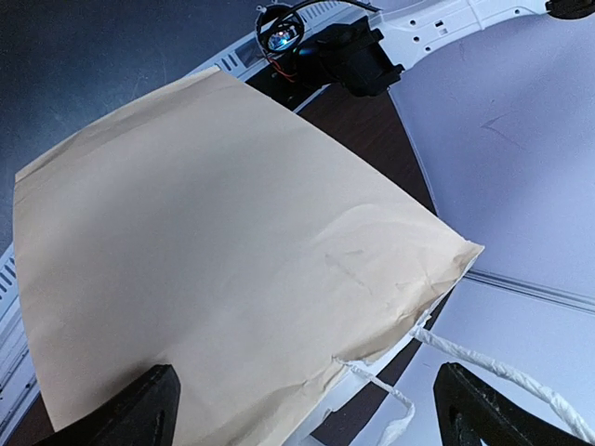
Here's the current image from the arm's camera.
Q: Quick one: in the hand's frame, is the brown paper bag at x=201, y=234 up or down from the tool line, and how far? Use a full sentence.
A: In the wrist view, the vertical jog that puts the tool tip in line with the brown paper bag is 0.7 inches up.
Q: How far forward of the tool tip is the brown paper bag, along the tool axis? Use a full sentence.
A: The remaining forward travel before the fingers are even with the brown paper bag is 3.0 inches.
Q: Tell me the sideways offset of the brown paper bag relative to the end effector. Use a full sentence.
A: Measured left/right from the fingertips, the brown paper bag sits 2.1 inches to the left.
